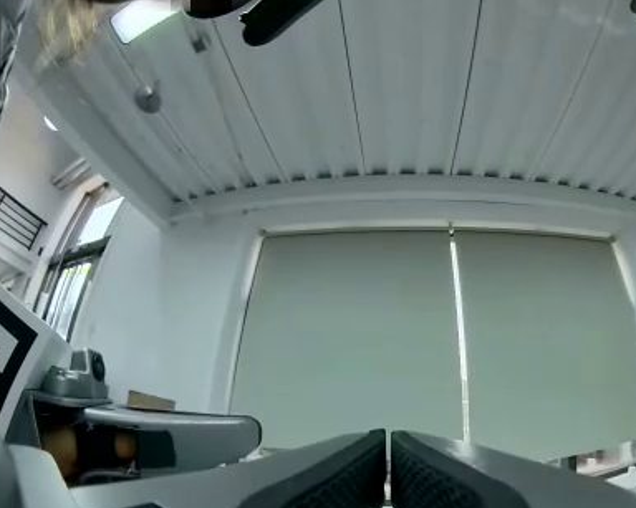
- the drawn roller blinds seen at 448,345 depth: 1.54 meters
- more remote of point 275,439 and point 216,290: Point 216,290
- camera range to point 577,455: 0.77 meters
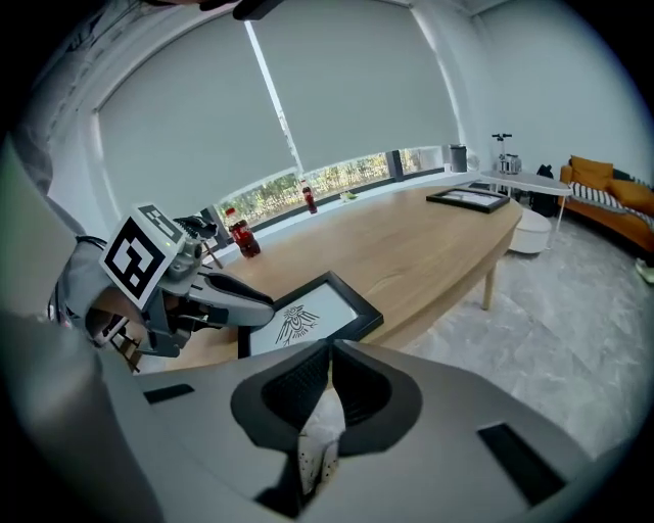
- point 213,147 depth: 0.83 meters
- more remote of point 411,347 and point 270,142: Point 270,142
- camera range to point 307,278: 0.27 meters
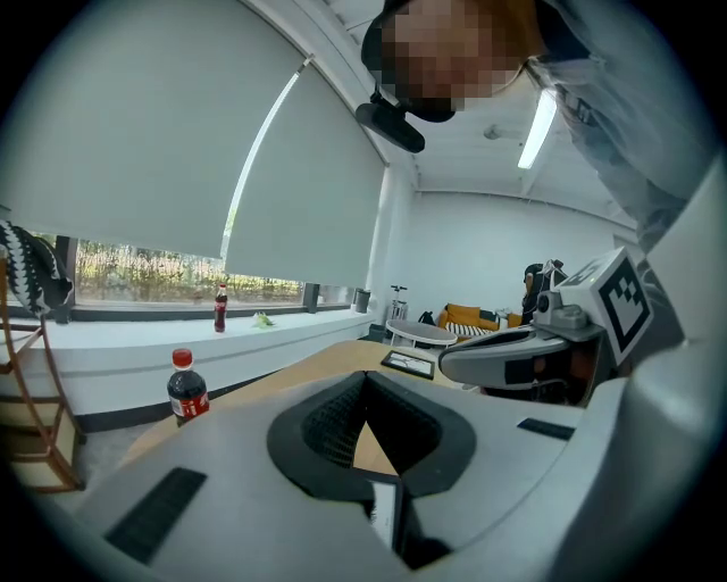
- point 435,232 depth: 3.05 meters
- more remote of point 270,152 and point 506,231: Point 506,231
- camera range to point 302,210: 1.23 meters
